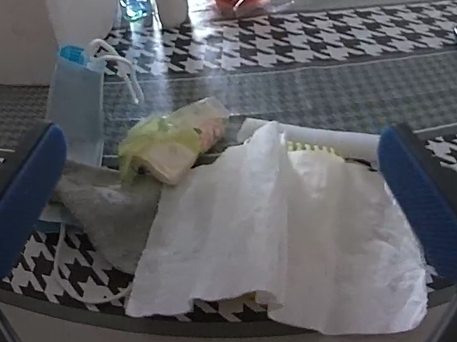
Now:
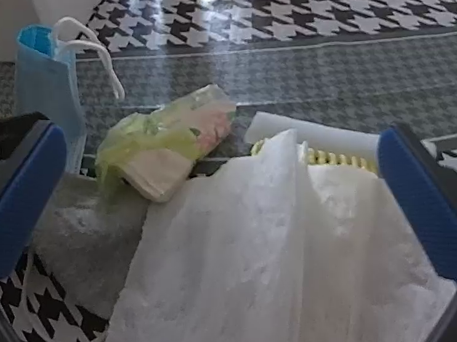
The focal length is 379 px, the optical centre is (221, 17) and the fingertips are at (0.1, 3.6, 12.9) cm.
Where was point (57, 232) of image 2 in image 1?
[92, 201]
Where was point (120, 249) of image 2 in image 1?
[139, 222]
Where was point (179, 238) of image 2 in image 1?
[189, 205]
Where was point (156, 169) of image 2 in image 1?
[169, 158]
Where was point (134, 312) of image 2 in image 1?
[156, 261]
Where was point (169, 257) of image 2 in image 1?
[182, 219]
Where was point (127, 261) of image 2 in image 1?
[146, 231]
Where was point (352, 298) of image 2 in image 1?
[328, 247]
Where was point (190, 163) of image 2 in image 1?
[194, 155]
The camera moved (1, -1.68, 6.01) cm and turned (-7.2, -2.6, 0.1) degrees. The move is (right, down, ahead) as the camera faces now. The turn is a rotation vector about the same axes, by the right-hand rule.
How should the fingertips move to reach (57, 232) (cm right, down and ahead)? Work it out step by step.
Same point in image 1: (92, 201)
Lens distortion: too large to triangulate
Depth by eye: about 13.8 cm
Right of the camera: about -7.3 cm
Down from the camera: about 9.7 cm
Offset = (right, down, depth) - fingertips = (-7.3, 9.7, 13.8) - (0.1, 3.6, 12.9) = (-7.4, 6.1, 0.9) cm
If I closed now, would that point be between the fingertips? no
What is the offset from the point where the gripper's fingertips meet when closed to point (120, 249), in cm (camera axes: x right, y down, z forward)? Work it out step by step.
Same point in image 1: (139, 222)
Lens distortion: too large to triangulate
Depth by eye: about 14.7 cm
Right of the camera: about -4.7 cm
Down from the camera: about 10.8 cm
Offset = (right, down, depth) - fingertips = (-4.7, 10.8, 14.7) - (0.1, 3.6, 12.9) = (-4.8, 7.2, 1.8) cm
If I closed now, would that point be between the fingertips? no
